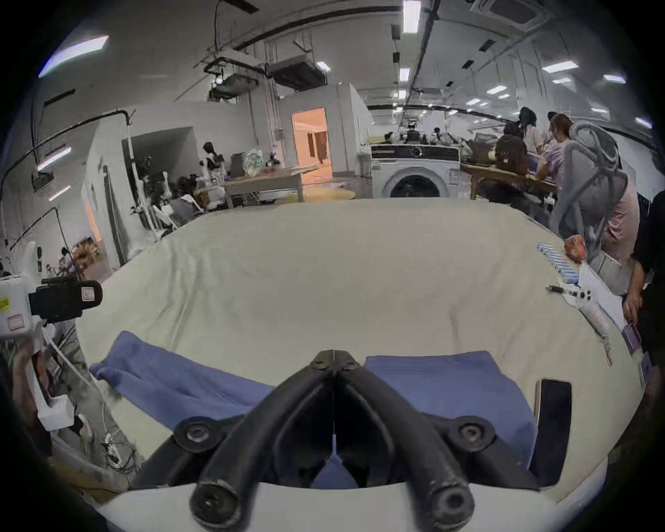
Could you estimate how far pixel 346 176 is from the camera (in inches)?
218.64

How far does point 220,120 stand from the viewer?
375.9 cm

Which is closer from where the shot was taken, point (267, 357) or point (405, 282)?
point (267, 357)

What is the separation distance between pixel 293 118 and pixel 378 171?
5746 mm

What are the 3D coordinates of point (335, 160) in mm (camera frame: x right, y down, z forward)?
(82, -3236, 5459)

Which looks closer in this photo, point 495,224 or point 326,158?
point 495,224

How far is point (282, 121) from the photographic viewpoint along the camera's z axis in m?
5.016

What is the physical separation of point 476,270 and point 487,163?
1281mm

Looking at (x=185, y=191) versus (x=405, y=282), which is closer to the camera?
(x=405, y=282)

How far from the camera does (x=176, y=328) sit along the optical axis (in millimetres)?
291

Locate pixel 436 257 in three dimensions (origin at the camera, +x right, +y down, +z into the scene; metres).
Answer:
(0.234, -0.021, 0.405)

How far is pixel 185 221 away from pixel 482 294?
239.0 cm

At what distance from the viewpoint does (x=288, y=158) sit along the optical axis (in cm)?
557.9

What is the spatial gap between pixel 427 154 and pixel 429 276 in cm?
102.4

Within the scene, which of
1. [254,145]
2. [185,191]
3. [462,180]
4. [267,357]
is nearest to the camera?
[267,357]

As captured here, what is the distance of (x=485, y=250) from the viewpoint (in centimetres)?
40.3

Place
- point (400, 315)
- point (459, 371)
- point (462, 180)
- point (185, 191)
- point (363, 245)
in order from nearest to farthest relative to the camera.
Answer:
point (459, 371) < point (400, 315) < point (363, 245) < point (462, 180) < point (185, 191)

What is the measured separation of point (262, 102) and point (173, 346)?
258.62 inches

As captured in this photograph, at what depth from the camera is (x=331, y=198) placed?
1.681 metres

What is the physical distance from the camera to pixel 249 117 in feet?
14.872

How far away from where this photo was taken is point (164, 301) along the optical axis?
366mm

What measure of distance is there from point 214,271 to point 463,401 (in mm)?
571

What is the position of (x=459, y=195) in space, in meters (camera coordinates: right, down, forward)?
(0.844, -0.473, 1.081)
